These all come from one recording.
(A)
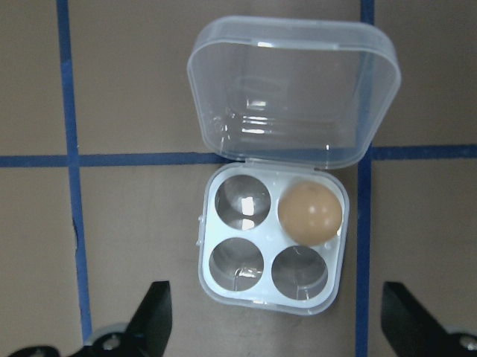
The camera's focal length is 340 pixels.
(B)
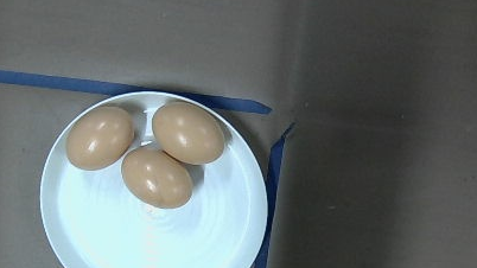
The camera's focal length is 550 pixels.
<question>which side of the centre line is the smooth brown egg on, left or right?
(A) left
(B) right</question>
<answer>A</answer>
